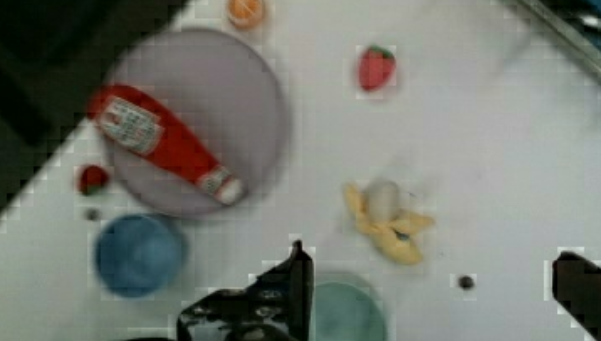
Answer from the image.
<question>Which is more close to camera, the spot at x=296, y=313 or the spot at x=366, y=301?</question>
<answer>the spot at x=296, y=313</answer>
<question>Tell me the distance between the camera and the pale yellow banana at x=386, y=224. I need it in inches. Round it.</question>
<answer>24 in</answer>
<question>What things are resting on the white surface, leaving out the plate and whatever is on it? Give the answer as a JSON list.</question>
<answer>["blue cup", "pale green cup or bowl", "peeled banana", "red strawberry", "dark red strawberry-like item", "small round orange item", "small dark round spots or items"]</answer>
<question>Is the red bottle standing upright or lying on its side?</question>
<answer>Lying on its side</answer>
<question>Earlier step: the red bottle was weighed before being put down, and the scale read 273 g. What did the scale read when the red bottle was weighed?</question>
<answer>273 g</answer>
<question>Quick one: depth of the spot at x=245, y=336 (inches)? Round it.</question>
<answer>4 in</answer>
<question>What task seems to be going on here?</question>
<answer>Handling food items and dishes on a table</answer>
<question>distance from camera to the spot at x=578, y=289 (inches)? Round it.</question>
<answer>6 in</answer>
